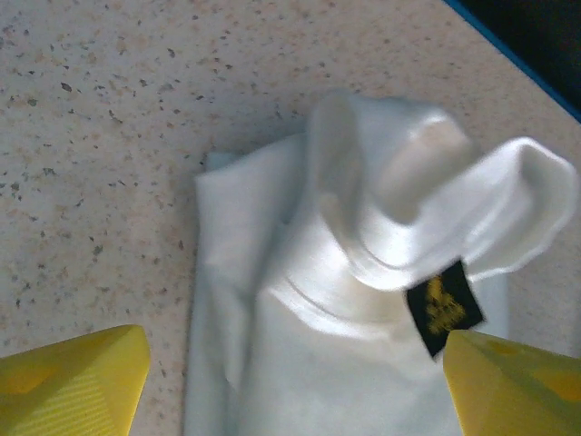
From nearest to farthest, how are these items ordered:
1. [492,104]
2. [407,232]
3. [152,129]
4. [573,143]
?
[407,232]
[152,129]
[492,104]
[573,143]

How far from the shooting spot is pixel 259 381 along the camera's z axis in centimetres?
13.9

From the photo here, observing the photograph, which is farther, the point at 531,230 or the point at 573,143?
the point at 573,143

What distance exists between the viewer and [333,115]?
0.134 meters

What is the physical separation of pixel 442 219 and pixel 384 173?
0.035 m

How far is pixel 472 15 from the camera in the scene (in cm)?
25.8

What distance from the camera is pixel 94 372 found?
7.1 cm

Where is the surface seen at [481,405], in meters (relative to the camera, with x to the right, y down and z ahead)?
(0.042, 0.041, 0.076)

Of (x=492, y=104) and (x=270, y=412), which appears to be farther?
(x=492, y=104)

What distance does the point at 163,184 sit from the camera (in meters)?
0.156

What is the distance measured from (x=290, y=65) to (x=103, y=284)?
0.136 metres

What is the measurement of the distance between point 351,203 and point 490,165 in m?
0.078

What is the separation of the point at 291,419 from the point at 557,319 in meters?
0.318

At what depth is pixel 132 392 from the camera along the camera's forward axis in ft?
0.285

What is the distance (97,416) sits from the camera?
0.072 m

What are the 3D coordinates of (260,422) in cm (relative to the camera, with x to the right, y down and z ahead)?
(-1.2, 8.1, 13.9)

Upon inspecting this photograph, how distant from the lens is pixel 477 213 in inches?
6.36

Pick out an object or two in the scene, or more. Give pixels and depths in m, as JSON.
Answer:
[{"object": "desk", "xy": [110, 136], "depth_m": 0.144}, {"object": "collar", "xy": [427, 201], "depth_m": 0.140}, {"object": "inside-out t-shirt", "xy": [309, 364], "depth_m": 0.145}, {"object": "small black label", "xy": [444, 306], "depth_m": 0.149}]
